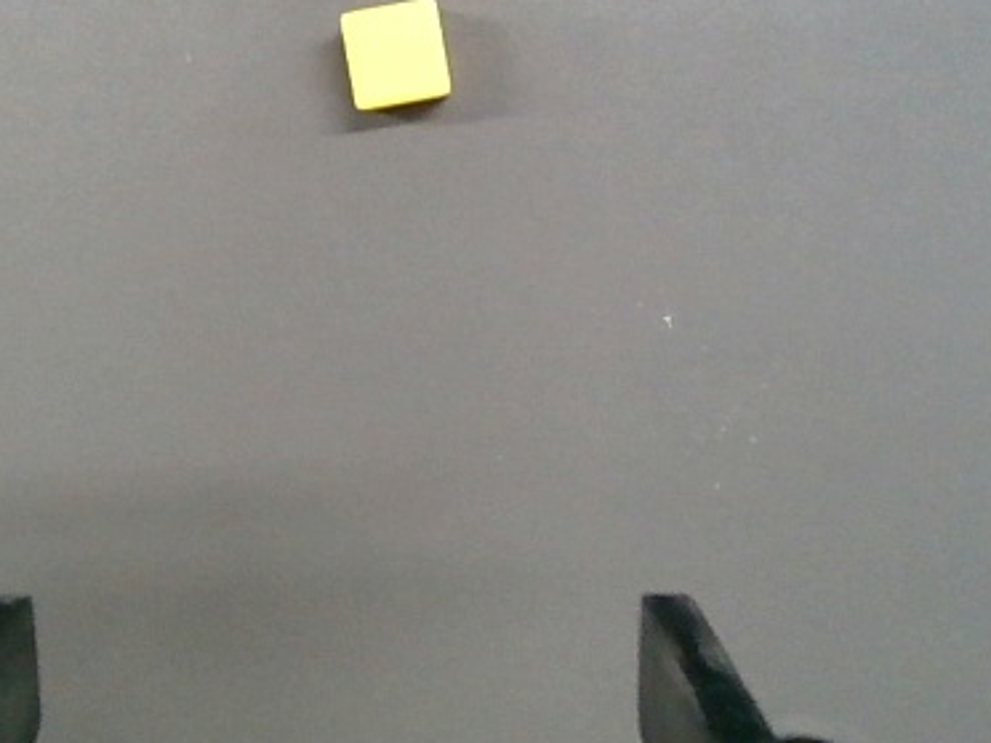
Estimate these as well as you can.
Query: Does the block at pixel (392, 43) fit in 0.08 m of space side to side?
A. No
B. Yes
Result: B.
